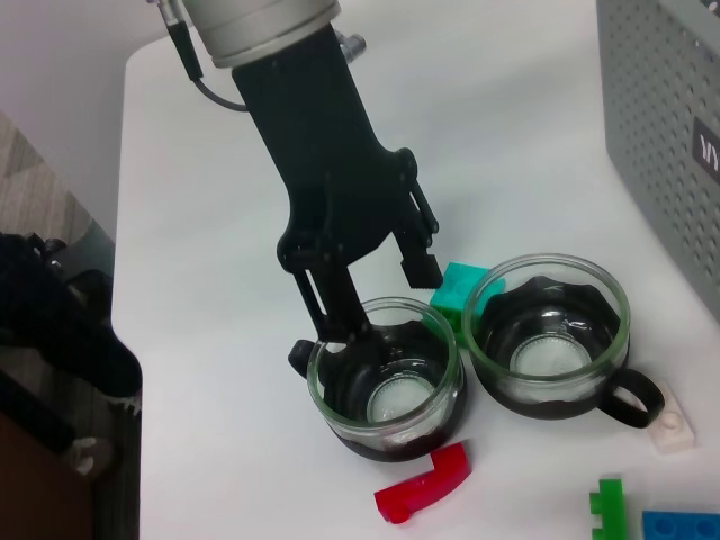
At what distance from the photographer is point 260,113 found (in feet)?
0.91

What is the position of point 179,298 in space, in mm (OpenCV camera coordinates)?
(-130, 17, 475)

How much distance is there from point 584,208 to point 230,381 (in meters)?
0.24

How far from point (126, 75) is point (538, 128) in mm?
451

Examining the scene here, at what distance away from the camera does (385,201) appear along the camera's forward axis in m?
0.31

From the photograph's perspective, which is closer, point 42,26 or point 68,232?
point 42,26

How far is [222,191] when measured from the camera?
539mm

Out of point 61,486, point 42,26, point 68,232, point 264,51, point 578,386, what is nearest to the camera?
point 264,51

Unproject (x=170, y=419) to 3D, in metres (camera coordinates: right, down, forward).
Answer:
(-0.117, 0.087, 0.409)

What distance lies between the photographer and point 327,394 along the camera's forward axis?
1.124 ft

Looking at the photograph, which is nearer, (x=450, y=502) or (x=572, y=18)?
(x=450, y=502)

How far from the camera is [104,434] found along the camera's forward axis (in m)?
1.49

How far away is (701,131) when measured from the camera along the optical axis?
282mm

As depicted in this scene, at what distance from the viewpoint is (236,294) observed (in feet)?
1.51

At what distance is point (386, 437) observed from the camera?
319 millimetres

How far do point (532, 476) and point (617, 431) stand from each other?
0.05 m

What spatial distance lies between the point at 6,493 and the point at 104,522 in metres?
0.29

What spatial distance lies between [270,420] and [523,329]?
15.0 cm

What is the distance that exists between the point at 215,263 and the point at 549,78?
0.920 ft

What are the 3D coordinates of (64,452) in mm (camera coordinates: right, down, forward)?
(-611, 363, 1391)

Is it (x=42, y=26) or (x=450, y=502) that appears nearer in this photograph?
(x=450, y=502)

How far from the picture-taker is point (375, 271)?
1.433 ft

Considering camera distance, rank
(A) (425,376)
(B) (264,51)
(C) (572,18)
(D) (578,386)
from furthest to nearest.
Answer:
1. (C) (572,18)
2. (A) (425,376)
3. (D) (578,386)
4. (B) (264,51)
